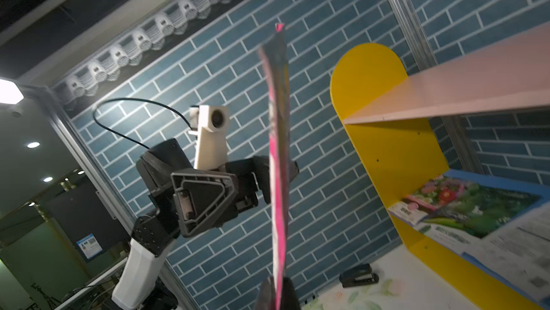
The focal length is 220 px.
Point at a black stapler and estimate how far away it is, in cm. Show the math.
Pixel: (359, 275)
Edge pixels: (339, 279), (373, 273)
Span in the image = sqrt((373 - 339)^2 + (279 - 273)^2) = 35 px
Actual span ≈ 9.8 cm
Distance = focal length * actual span / span in the image = 220 * 9.8 / 35 = 61.6 cm
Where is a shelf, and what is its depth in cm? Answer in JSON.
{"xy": [394, 149], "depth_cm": 57.6}
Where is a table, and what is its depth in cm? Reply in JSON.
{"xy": [428, 296], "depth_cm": 49.5}
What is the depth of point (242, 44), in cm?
63.5
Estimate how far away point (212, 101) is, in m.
0.65
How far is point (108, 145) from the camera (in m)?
0.65
